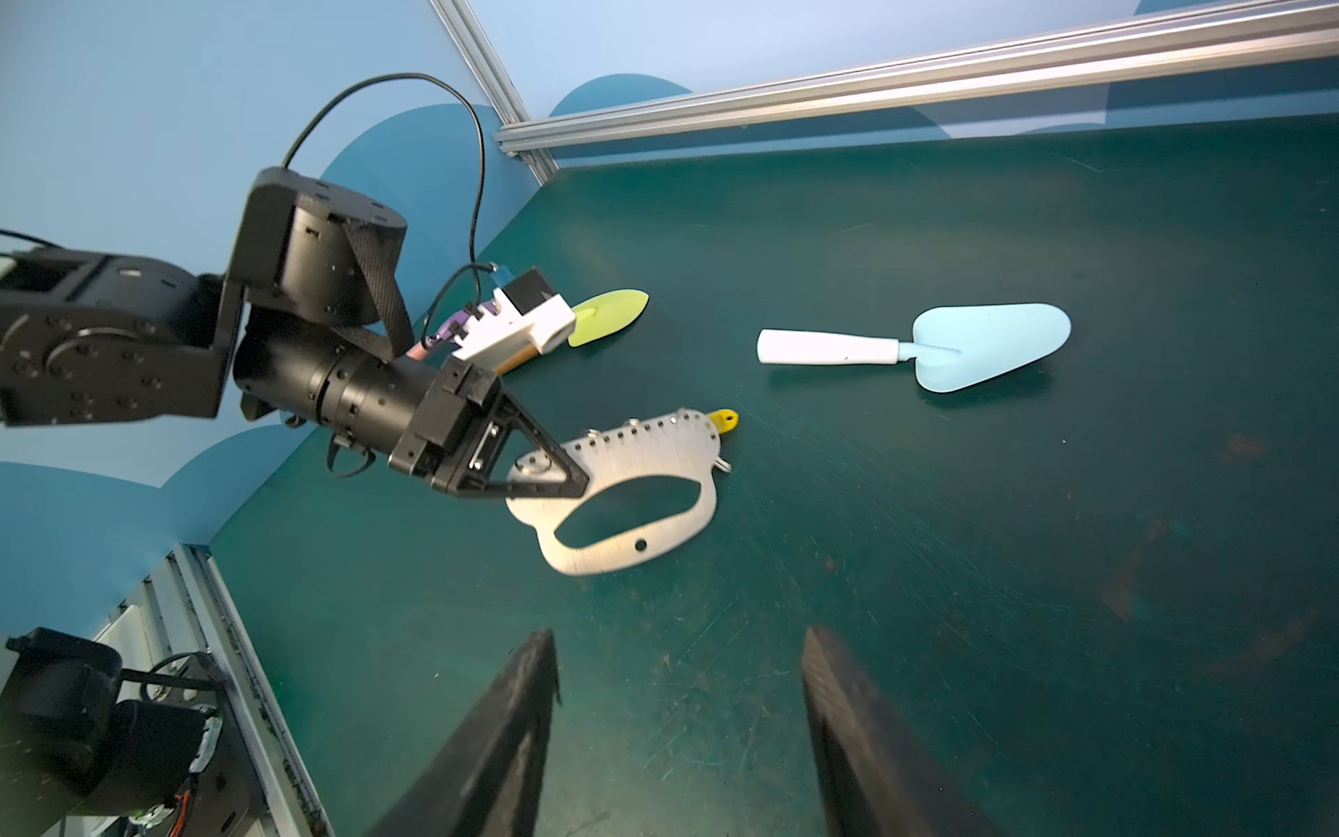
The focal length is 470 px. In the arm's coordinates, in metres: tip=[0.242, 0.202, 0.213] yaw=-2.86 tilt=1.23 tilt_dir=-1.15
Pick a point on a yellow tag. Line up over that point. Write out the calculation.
Yellow tag: at (727, 420)
Going straight down, the gripper lands at: (814, 762)
Gap right in the picture ≈ -0.025 m
Gap up in the picture ≈ 0.207 m
Picture right, in the arm's axes = (cos(yaw), sin(yaw)) = (cos(-2.86), sin(-2.86)) = (-0.961, -0.278)
Picture up, in the arm's axes = (-sin(yaw), cos(yaw)) = (0.278, -0.961)
Move = gap right × picture right + gap up × picture up = -0.025 × (-0.961, -0.278) + 0.207 × (0.278, -0.961) = (0.082, -0.192) m
Goal = tip + move = (0.242, 0.202) + (0.082, -0.192) = (0.324, 0.010) m
Distance to move = √(0.082² + (-0.192)²) = 0.209 m
Lined up before moving (within 0.02 m)? 0.209 ≥ 0.02, so no
